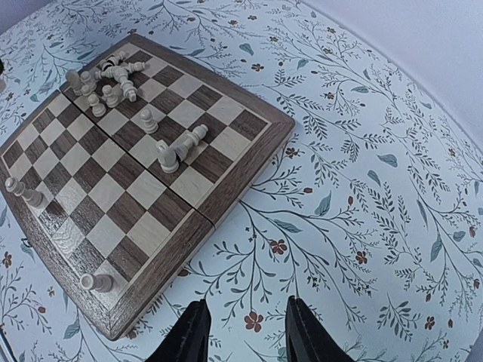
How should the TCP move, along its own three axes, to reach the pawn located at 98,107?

6.4 in to the left, 2.1 in up, 7.9 in forward

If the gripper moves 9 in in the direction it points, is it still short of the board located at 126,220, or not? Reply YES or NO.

NO

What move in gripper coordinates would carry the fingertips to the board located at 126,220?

4.2 in to the left, 1.5 in down, 4.6 in forward

